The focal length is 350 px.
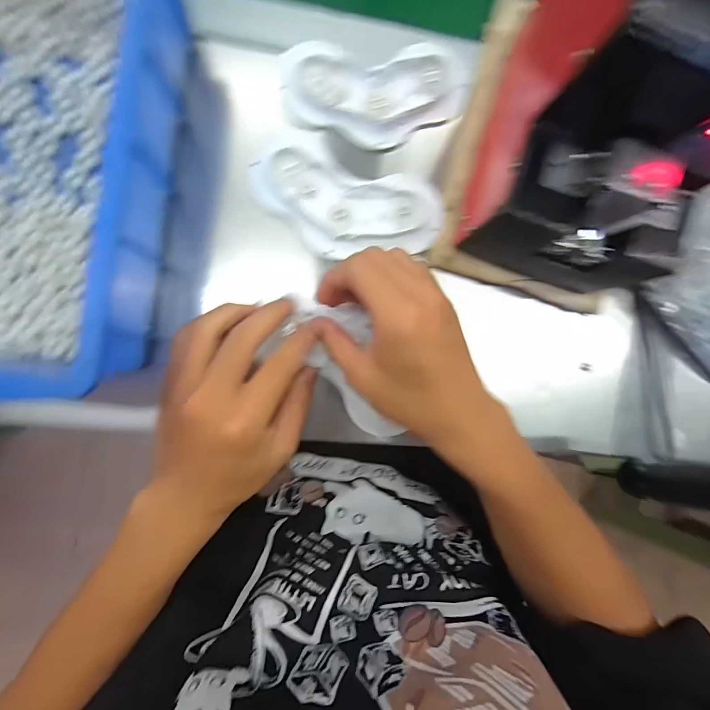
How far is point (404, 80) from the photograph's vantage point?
0.277 metres

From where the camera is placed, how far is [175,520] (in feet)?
0.757

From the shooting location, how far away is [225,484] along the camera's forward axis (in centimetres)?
22.7

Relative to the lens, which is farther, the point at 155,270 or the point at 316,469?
the point at 316,469

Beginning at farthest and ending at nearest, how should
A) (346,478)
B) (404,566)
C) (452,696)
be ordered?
(346,478) > (404,566) > (452,696)

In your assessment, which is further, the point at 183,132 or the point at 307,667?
the point at 183,132

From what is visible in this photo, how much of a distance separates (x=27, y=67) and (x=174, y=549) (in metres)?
0.340

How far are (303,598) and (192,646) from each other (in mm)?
83

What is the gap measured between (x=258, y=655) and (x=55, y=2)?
450 millimetres

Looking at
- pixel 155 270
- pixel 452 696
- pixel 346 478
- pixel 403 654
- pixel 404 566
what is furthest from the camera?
pixel 346 478

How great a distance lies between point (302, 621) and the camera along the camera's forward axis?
0.243 meters

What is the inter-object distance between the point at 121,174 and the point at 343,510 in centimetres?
28.8

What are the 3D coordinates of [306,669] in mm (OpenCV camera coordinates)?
(-29, 188, 211)

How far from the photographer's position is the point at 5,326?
0.771ft

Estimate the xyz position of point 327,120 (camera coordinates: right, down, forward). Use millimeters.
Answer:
(-21, -182, 274)

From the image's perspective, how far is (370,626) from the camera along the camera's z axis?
241mm

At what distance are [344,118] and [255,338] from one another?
0.190 m

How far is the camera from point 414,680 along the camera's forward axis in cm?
20.6

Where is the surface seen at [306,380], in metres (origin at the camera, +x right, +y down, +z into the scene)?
(-0.036, 0.019, 0.260)

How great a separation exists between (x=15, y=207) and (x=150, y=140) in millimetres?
111

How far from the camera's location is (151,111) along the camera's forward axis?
0.221 meters

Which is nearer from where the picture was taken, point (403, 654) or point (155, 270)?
point (403, 654)

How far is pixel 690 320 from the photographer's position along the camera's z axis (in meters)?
0.304
